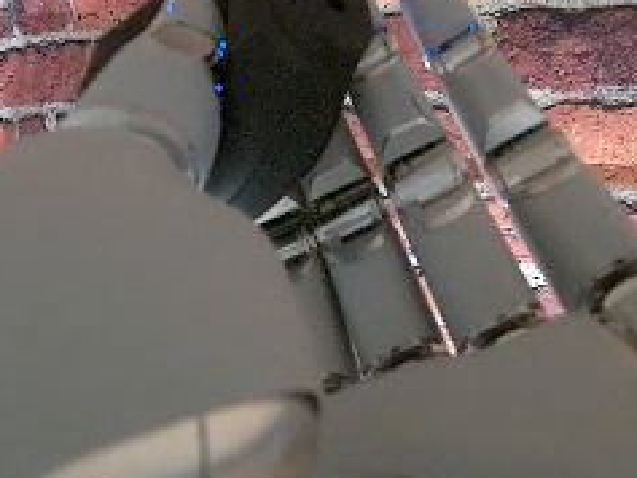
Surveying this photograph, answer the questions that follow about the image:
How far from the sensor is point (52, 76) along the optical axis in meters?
0.64

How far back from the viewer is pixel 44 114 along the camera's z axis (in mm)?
652

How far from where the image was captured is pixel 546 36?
46.1 cm

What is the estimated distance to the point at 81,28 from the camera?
0.62 metres
